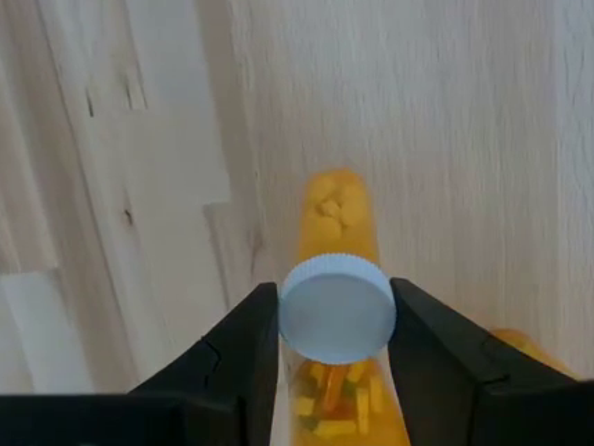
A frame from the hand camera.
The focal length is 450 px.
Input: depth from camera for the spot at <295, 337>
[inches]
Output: Approximately 4 in.
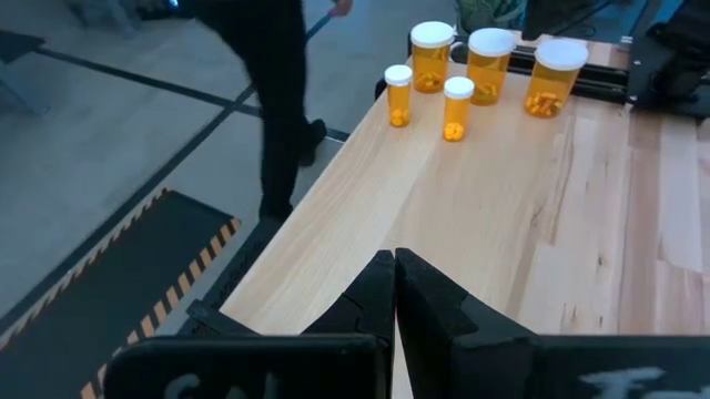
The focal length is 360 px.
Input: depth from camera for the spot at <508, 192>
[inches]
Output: Approximately 13 in.
